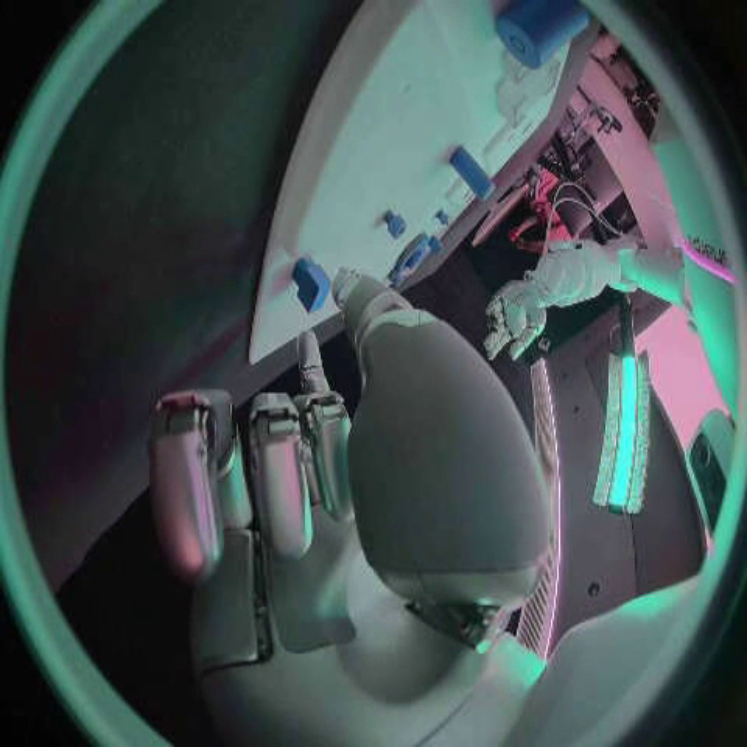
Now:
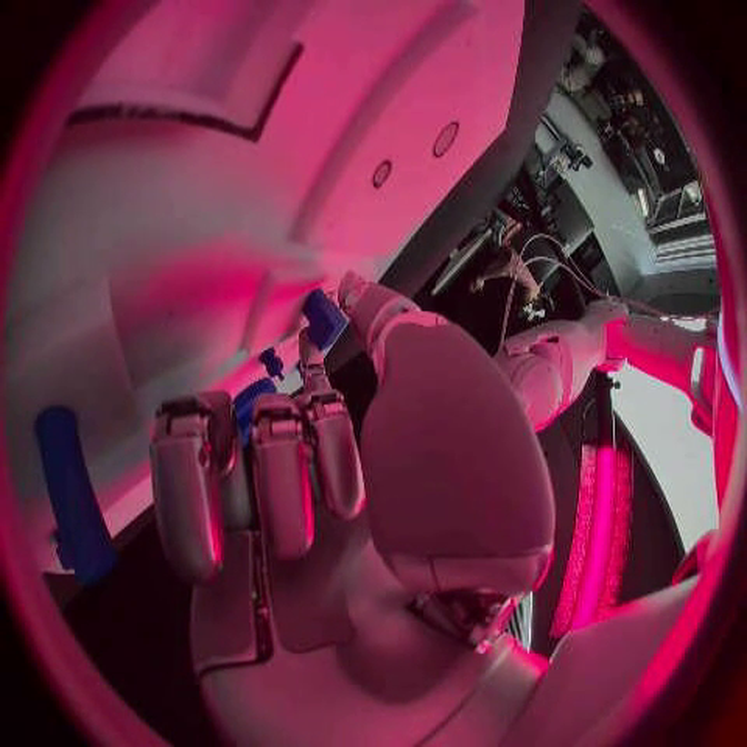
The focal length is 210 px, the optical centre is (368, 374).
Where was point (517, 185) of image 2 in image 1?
[552, 145]
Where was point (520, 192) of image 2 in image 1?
[555, 150]
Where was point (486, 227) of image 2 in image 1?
[523, 182]
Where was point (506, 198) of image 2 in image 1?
[543, 155]
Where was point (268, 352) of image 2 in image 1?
[442, 211]
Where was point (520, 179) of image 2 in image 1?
[554, 141]
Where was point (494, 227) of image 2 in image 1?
[530, 182]
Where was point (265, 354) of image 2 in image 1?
[440, 212]
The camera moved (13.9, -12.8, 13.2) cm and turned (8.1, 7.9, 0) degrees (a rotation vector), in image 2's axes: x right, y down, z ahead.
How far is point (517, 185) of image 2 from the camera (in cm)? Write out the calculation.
Same point in image 1: (552, 145)
Lens distortion: too large to triangulate
Estimated depth ≈ 37.8 cm
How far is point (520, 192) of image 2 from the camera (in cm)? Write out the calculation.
Same point in image 1: (555, 150)
Lens distortion: too large to triangulate
Estimated depth ≈ 38.0 cm
